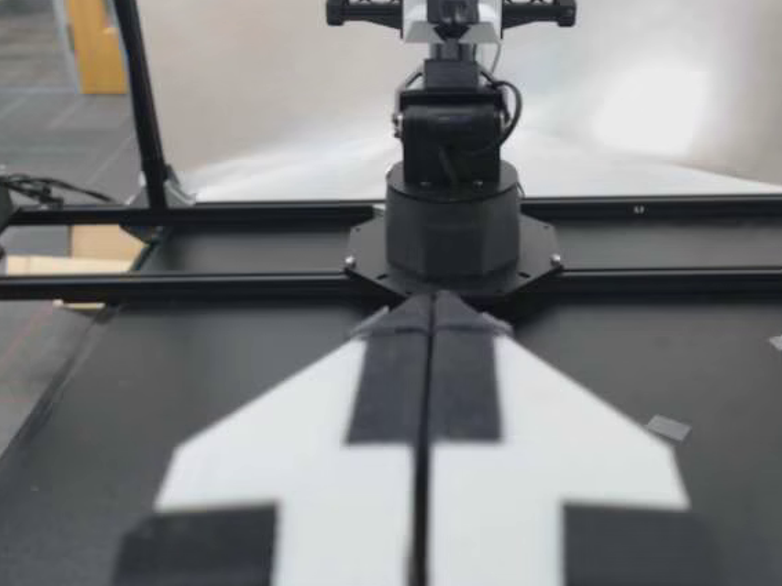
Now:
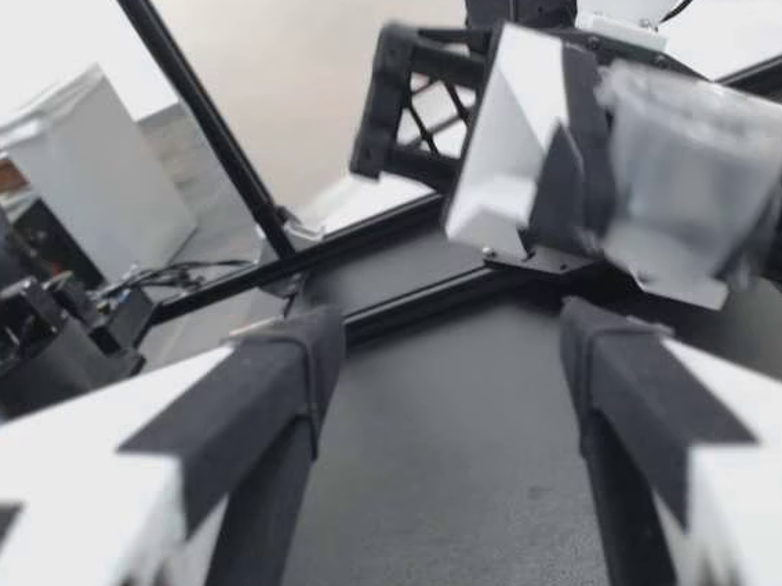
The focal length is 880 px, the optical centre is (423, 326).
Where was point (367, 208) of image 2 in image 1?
[241, 193]
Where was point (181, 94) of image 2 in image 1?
[125, 42]
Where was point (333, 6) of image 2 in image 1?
[276, 24]
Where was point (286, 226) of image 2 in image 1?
[166, 183]
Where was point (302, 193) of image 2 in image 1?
[188, 160]
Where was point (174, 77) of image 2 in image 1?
[125, 26]
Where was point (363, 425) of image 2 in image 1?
[218, 362]
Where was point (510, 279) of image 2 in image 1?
[360, 289]
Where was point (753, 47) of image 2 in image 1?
[571, 182]
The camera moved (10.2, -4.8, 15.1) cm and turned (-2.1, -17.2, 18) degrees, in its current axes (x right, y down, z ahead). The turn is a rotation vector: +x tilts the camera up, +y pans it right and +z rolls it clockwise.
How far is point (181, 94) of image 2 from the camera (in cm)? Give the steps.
Match in image 1: (125, 42)
Lens distortion: small
Corrected for the turn = (125, 42) rotated by (2.1, 17.2, -18) degrees = (322, 87)
Parallax in x = 322 - 181 = 141 px
Pixels from centre = 322 - 423 = -101 px
Depth = (focal length * move right - pixels from centre * move ahead) / parallax = (880 * 10.2 - (-101) * 15.1) / 141 = (8976 - (-1525.1)) / 141 = 10501.1 / 141 = 74.5 cm
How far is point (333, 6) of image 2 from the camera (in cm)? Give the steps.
Match in image 1: (276, 24)
Lens distortion: small
Corrected for the turn = (276, 24) rotated by (2.1, 17.2, -18) degrees = (447, 13)
Parallax in x = 447 - 333 = 114 px
Pixels from centre = 447 - 423 = 24 px
Depth = (focal length * move right - pixels from centre * move ahead) / parallax = (880 * 10.2 - 24 * 15.1) / 114 = (8976 - 362.4) / 114 = 8613.6 / 114 = 75.6 cm
